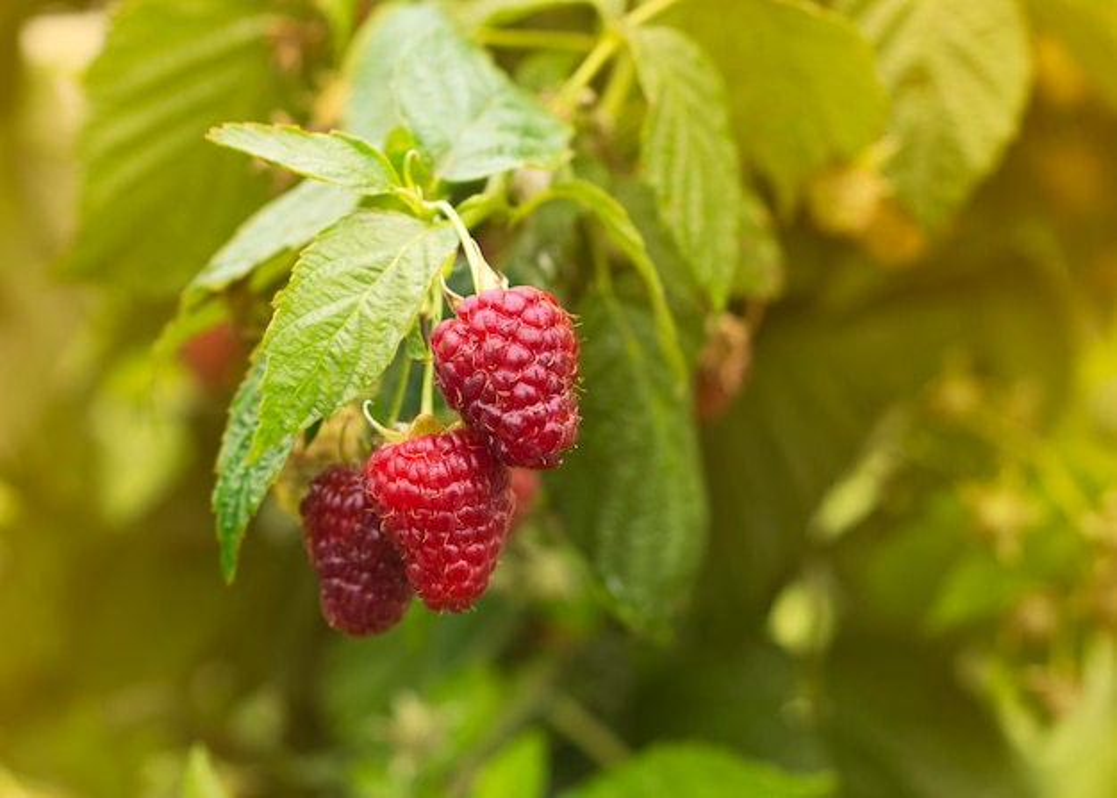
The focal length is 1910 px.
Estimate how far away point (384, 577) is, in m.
0.239
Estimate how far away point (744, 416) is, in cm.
41.4
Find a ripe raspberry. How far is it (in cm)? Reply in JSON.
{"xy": [512, 374], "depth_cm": 21.6}
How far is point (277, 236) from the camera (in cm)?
25.0
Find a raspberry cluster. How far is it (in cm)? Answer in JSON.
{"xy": [452, 472], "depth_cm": 22.3}
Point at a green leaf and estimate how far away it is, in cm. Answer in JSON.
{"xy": [632, 470], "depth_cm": 29.4}
